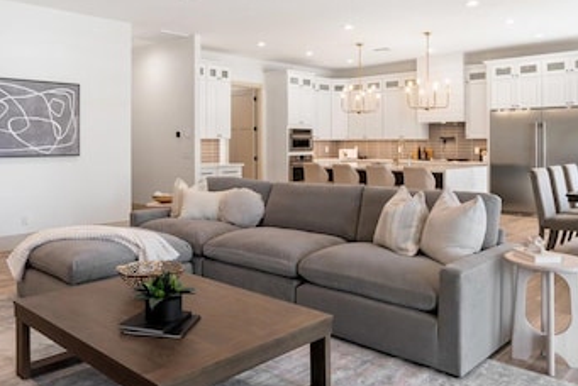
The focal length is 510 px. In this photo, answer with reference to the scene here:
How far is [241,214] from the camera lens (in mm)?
4644

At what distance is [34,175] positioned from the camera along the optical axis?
19.4ft

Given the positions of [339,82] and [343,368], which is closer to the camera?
[343,368]

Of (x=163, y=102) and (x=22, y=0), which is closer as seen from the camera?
(x=22, y=0)

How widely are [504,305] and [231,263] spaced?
1883 mm

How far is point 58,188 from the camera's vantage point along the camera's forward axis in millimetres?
6176

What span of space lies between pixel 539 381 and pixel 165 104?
253 inches

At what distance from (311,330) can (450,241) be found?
126 cm

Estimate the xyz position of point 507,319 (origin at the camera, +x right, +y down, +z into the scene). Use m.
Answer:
(1.35, 0.77, 3.47)

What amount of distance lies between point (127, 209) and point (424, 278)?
4895 millimetres

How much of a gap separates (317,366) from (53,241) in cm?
228

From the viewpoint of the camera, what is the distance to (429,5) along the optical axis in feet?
19.8

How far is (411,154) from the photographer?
10.4 meters

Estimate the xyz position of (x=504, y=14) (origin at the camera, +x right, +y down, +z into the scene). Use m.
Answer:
(2.69, -2.28, 6.52)

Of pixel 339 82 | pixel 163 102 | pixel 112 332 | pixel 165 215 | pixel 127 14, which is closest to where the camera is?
pixel 112 332

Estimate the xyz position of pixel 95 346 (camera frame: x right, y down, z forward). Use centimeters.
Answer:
(-82, 63, 217)

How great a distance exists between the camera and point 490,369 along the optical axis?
312 centimetres

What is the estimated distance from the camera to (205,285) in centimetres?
306

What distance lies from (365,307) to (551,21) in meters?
5.61

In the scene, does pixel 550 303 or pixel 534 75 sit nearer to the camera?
pixel 550 303

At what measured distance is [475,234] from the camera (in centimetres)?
333

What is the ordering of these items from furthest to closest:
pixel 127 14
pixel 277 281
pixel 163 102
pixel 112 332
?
pixel 163 102
pixel 127 14
pixel 277 281
pixel 112 332

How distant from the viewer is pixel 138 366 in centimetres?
200
